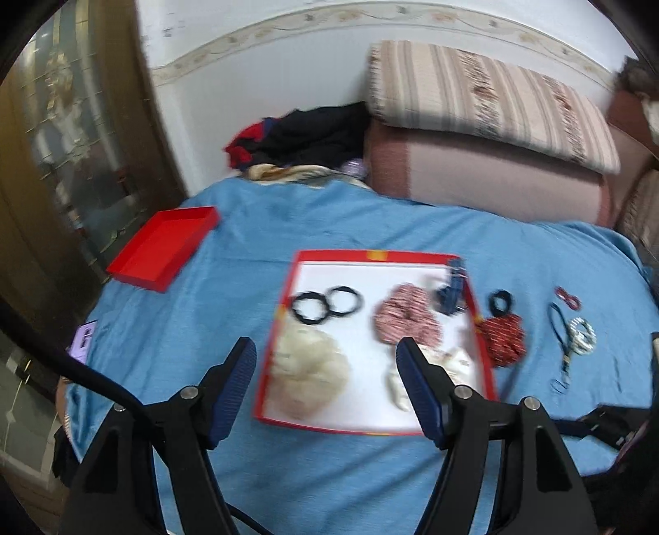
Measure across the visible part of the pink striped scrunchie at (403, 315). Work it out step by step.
Actual size: about 7.2 cm
Edge pixels: (375, 311), (433, 316)
Size in pixels = sqrt((433 - 375)^2 + (316 - 311)^2) = 58 px
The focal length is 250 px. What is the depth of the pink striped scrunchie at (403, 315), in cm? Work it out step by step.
Distance from the camera = focal length * actual size / size in pixels = 250 * 7.2 / 58 = 31.0 cm
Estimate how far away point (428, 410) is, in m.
0.071
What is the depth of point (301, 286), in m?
0.372
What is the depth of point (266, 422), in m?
0.241
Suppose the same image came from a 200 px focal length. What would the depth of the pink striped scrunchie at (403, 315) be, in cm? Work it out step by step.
Distance from the camera = focal length * actual size / size in pixels = 200 * 7.2 / 58 = 24.8 cm
